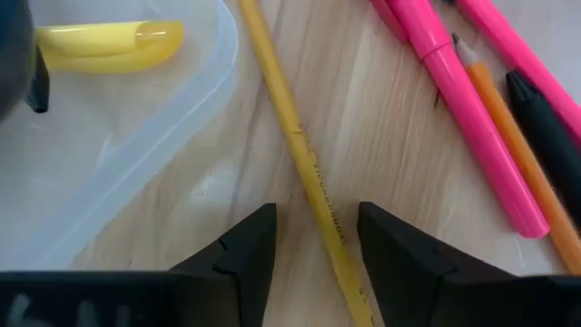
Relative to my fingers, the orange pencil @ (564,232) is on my right.
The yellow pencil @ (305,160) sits 0.03 m from the gripper's fingertips.
